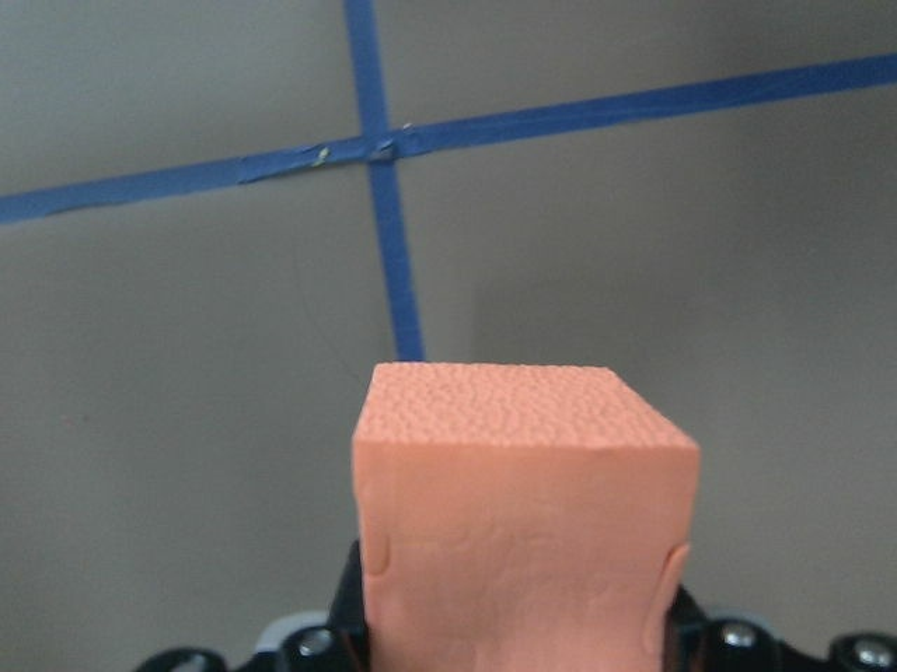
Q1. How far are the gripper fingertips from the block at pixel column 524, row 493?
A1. 5.4 cm.

